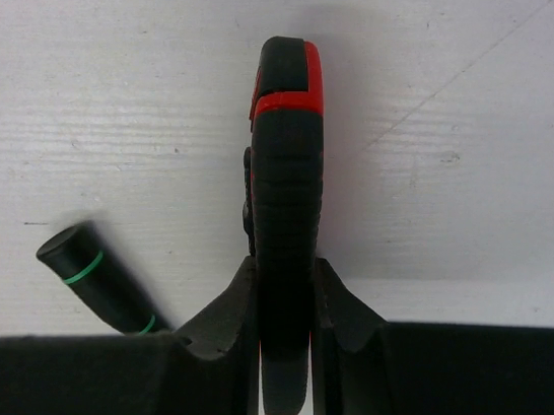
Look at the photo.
If I drew a straight line from the spot at pixel (293, 171) to the spot at pixel (327, 153), how long would it be? [inches]
1.6
If I drew a straight line from the spot at pixel (305, 116) to the red-and-black-handled pliers at (285, 161), how long would it be? [inches]
0.4
If I drew a straight line from the spot at pixel (85, 240) to the spot at pixel (270, 354), how long would it be? [inches]
3.1
If I drew a straight line from the spot at pixel (25, 232) to the spot at pixel (246, 368), how long would it be? [inches]
4.7
Is it more than 2 inches from the camera to the red-and-black-handled pliers at (285, 161)?
Yes
